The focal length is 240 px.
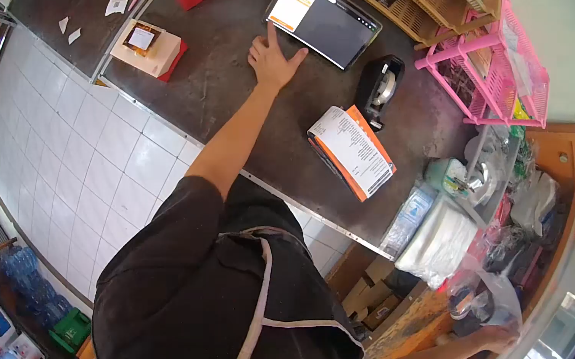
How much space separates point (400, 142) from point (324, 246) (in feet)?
3.484

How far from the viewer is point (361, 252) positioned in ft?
4.790

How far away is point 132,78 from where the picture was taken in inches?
18.77

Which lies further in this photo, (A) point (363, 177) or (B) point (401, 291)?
(B) point (401, 291)

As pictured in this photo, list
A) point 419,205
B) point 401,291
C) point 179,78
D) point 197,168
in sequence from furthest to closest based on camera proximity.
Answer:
point 401,291, point 419,205, point 179,78, point 197,168

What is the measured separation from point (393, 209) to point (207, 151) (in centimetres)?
55.5

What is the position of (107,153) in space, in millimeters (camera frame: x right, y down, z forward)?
(-1206, -145, 1223)

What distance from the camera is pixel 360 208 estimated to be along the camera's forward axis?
2.055 ft

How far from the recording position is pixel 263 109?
0.425m

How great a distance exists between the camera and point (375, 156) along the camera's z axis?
460mm

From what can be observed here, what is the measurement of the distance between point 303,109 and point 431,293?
92.2 centimetres

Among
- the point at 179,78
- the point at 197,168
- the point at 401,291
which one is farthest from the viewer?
the point at 401,291

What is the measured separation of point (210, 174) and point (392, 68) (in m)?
0.467

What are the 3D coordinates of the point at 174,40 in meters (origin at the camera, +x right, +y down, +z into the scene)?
(-0.252, -0.308, 0.412)

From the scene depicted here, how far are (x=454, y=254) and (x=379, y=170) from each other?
55.7 cm

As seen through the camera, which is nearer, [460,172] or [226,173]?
[226,173]

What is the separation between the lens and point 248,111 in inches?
16.11

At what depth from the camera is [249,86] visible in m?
0.528

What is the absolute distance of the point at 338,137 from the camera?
0.445m

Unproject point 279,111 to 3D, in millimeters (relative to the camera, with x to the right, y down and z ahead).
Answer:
(-18, -164, 551)

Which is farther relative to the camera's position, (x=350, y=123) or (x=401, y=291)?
(x=401, y=291)

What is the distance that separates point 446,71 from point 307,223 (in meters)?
1.196

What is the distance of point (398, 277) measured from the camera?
126.5 cm
